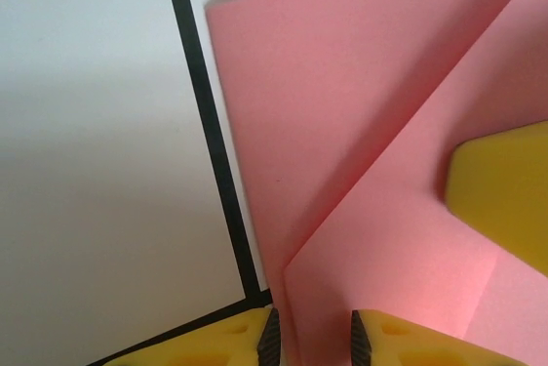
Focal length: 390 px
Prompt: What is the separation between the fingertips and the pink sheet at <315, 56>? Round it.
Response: I'd put it at 3 in.

